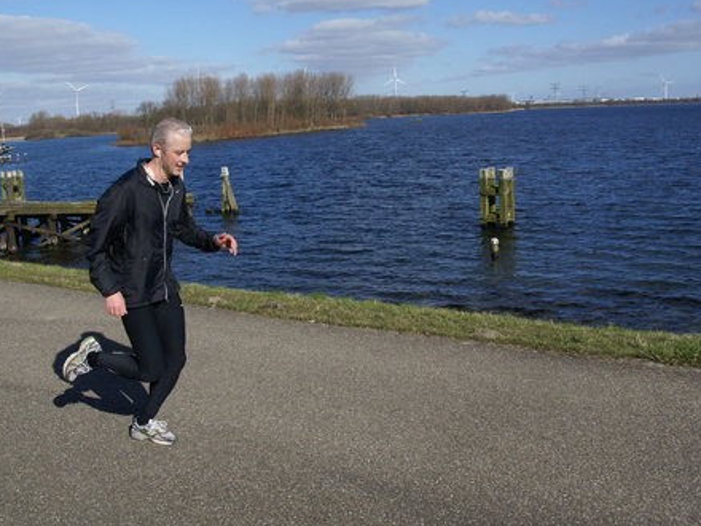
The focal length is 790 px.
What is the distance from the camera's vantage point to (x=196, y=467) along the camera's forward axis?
16.5 ft

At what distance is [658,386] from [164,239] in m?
4.08

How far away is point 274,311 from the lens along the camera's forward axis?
31.2ft

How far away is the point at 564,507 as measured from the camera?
448 cm

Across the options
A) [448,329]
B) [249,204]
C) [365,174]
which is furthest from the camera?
[365,174]

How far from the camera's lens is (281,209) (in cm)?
3530

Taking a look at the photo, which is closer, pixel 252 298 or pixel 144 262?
pixel 144 262

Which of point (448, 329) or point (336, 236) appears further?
point (336, 236)

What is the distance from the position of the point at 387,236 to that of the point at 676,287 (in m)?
10.2

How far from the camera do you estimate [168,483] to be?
4.82 meters

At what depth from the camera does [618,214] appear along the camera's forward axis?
28084mm

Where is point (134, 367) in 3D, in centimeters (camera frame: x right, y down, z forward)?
(-147, 71, 534)

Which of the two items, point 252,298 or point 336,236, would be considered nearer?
point 252,298

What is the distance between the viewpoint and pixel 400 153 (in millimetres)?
69446

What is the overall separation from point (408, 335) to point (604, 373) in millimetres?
2155

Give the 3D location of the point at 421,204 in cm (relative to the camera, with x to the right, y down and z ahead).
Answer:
(296, -244, 3318)

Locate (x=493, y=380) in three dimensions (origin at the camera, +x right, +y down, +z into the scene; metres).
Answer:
(1.20, 0.98, 6.73)

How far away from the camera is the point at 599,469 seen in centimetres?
496

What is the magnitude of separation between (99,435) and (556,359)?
4079 millimetres

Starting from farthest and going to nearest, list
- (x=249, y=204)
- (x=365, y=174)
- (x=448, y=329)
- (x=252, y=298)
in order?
(x=365, y=174) > (x=249, y=204) > (x=252, y=298) > (x=448, y=329)

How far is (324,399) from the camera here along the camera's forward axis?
6290 mm

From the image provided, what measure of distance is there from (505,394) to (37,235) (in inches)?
1048

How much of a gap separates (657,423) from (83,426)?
4.13 m
